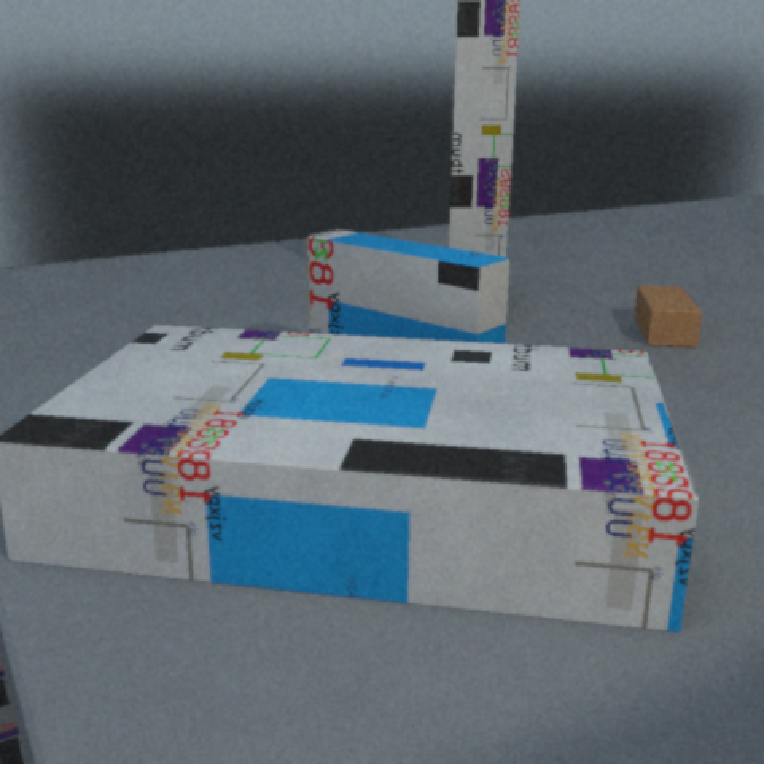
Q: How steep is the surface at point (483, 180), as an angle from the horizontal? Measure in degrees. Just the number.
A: 90
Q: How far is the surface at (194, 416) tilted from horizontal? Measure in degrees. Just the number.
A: 0
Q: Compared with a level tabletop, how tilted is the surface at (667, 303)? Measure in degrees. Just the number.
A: 1
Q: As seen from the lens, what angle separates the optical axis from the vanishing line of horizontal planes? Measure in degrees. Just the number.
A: 20
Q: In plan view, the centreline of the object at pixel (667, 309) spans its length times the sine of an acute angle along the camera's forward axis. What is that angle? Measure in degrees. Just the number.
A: 83
